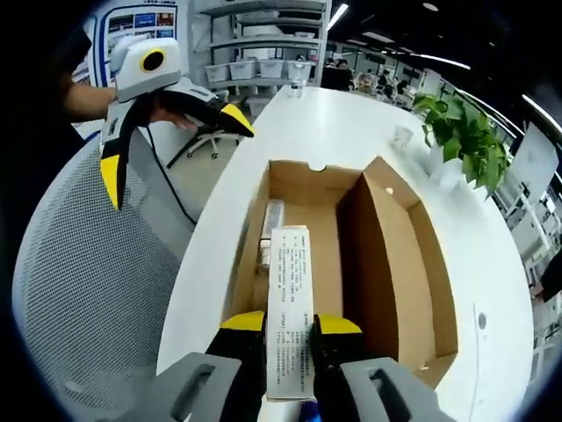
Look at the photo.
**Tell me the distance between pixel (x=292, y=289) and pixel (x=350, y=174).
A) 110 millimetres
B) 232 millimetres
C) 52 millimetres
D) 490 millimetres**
B

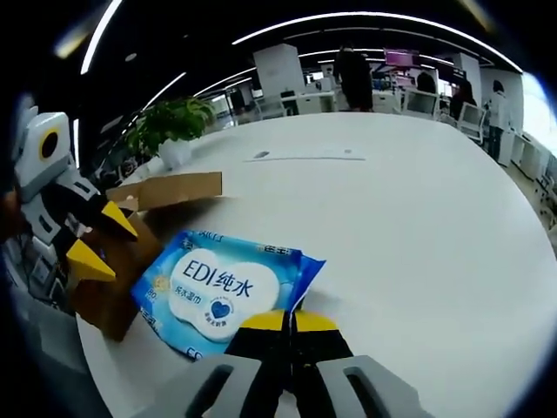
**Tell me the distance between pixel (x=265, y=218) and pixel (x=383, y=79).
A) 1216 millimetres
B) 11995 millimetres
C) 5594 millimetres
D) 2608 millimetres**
C

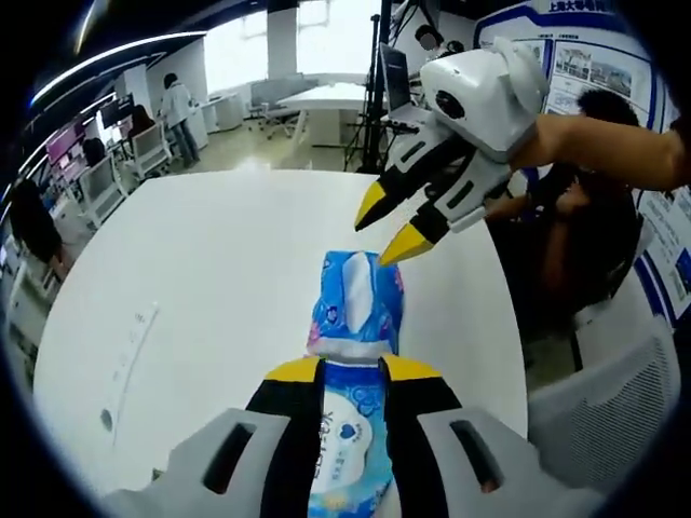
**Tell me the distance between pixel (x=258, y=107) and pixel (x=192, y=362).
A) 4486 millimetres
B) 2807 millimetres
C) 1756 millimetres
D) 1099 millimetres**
A

